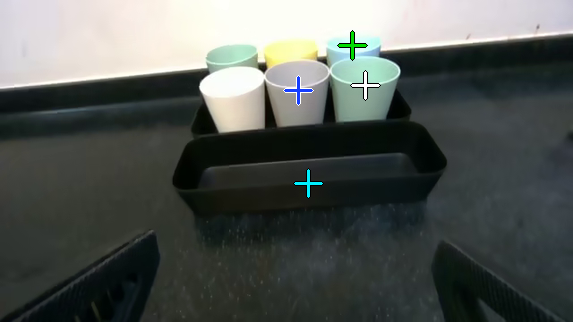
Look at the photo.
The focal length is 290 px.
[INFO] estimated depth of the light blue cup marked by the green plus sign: 16in.
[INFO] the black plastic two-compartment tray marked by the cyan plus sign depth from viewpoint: 10in.
